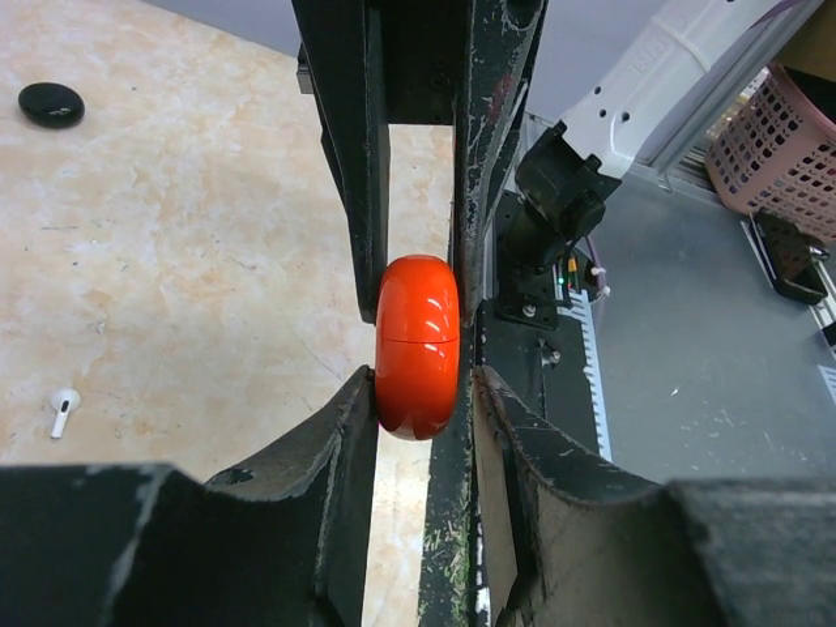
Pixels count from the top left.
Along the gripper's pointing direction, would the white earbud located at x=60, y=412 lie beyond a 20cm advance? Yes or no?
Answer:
no
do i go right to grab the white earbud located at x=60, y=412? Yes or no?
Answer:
no
